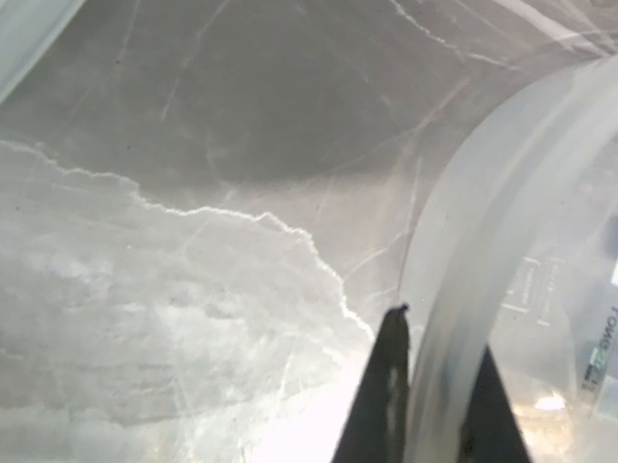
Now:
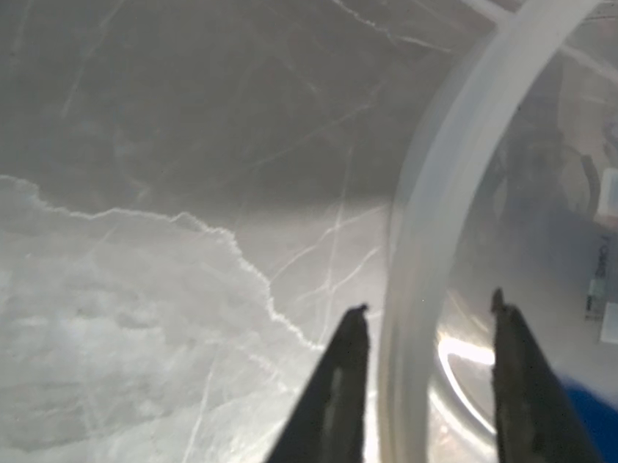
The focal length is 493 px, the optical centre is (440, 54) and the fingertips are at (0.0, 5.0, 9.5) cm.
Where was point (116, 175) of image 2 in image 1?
[207, 176]
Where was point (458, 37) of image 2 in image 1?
[522, 54]
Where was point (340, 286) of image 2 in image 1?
[406, 289]
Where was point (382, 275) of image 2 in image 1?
[434, 288]
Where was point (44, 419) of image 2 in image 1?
[140, 397]
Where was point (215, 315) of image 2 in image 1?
[293, 309]
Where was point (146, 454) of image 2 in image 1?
[229, 435]
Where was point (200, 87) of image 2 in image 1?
[284, 97]
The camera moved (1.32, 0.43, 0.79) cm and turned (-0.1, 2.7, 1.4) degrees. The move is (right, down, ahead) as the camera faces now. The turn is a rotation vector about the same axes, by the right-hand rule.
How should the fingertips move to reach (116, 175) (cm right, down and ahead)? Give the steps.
In image 1: (207, 176)
Lens distortion: small
With the camera's turn undone = (207, 176) rotated by (0.1, -2.7, -1.4) degrees = (181, 184)
Disparity in x = 181 - 116 = 65 px
Pixels from centre = 181 - 440 = -259 px
Depth = (focal length * move right - pixels from centre * move ahead) / disparity = (493 * 1.32 - (-259) * 0.79) / 65 = (650.76 - (-204.61)) / 65 = 855.37 / 65 = 13.2 cm
Right of the camera ≈ -8.7 cm
Down from the camera ≈ 3.0 cm
Offset = (right, down, depth) - fingertips = (-8.7, 3.0, 13.2) - (0.0, 5.0, 9.5) = (-8.7, -2.0, 3.7) cm
Is that point where the fingertips would close? no
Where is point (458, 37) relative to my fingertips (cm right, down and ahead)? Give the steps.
In image 1: (522, 54)
Lens distortion: small
With the camera's turn undone = (522, 54) rotated by (0.1, -2.7, -1.4) degrees = (498, 51)
Disparity in x = 498 - 458 = 40 px
Pixels from centre = 498 - 440 = 58 px
Depth = (focal length * move right - pixels from centre * move ahead) / disparity = (493 * 1.32 - 58 * 0.79) / 40 = (650.76 - 45.82) / 40 = 604.94 / 40 = 15.1 cm
Right of the camera = (x - centre x) * depth / focal length = (458 - 440) * 15.1 / 493 = 0.6 cm
Down from the camera = (y - centre y) * depth / focal length = (37 - 54) * 15.1 / 493 = -0.5 cm
Offset = (right, down, depth) - fingertips = (0.6, -0.5, 15.1) - (0.0, 5.0, 9.5) = (0.6, -5.5, 5.6) cm
Is that point where the fingertips would close? no
